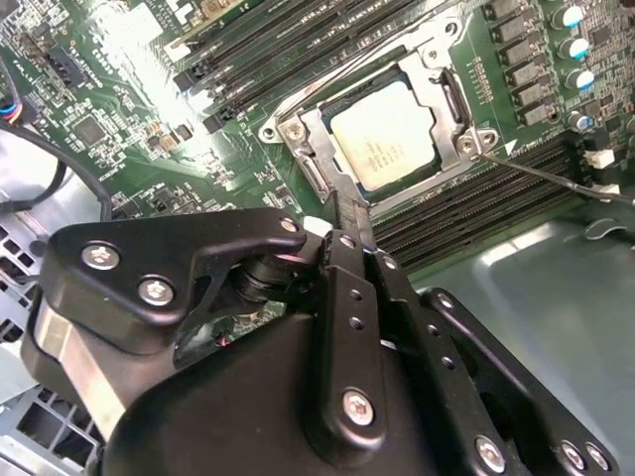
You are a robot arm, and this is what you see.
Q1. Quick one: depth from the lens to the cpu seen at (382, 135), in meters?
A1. about 0.188 m

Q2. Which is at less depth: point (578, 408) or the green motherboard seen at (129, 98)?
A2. point (578, 408)

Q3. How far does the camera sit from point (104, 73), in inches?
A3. about 7.0 in

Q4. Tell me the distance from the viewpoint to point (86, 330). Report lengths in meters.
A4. about 0.068 m

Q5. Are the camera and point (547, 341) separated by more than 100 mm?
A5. yes

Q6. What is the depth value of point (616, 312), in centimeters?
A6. about 16.7 cm

